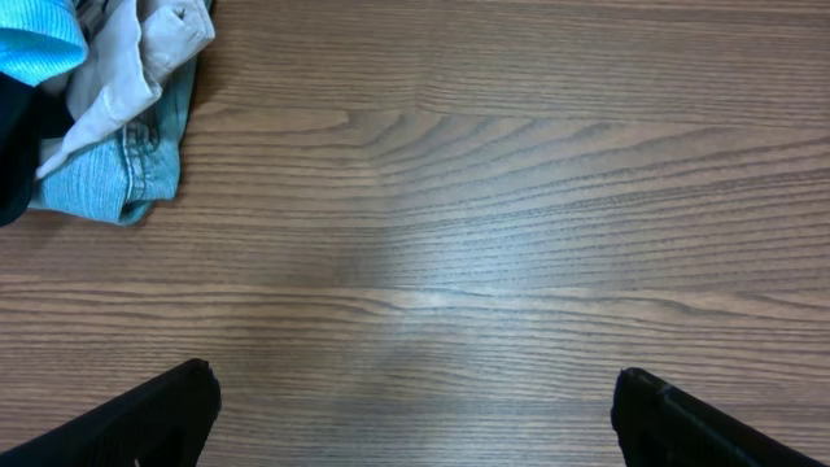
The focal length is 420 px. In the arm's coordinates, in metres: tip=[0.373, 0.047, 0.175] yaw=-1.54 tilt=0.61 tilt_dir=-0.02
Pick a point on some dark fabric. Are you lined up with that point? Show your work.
Dark fabric: at (21, 118)
Where the gripper would land if lowered vertically: (402, 328)
Offset right in the picture: about -0.197 m
Offset up in the picture: about 0.108 m
Picture right, in the arm's axes = (cos(yaw), sin(yaw)) = (cos(-1.54), sin(-1.54)) = (0.031, -1.000)
Picture up, in the arm's axes = (-sin(yaw), cos(yaw)) = (1.000, 0.031)
Move = offset right * picture right + offset up * picture up = -0.197 * (0.031, -1.000) + 0.108 * (1.000, 0.031) = (0.102, 0.200) m
Goal = tip + move = (0.373, 0.047) + (0.102, 0.200) = (0.475, 0.247) m
Distance to move = sqrt(0.102^2 + 0.200^2) = 0.225 m
Lined up (within 0.02 m)? 0.225 >= 0.02, so no
